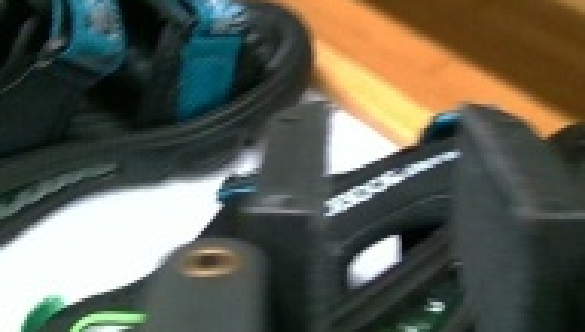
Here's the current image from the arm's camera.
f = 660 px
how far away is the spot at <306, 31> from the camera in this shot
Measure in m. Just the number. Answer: 0.267
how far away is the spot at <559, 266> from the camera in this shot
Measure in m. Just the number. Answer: 0.073
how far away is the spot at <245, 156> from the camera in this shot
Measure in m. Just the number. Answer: 0.263
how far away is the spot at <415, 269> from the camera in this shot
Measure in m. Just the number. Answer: 0.114
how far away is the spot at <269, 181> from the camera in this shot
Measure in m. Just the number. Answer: 0.080
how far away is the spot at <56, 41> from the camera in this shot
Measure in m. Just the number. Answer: 0.191
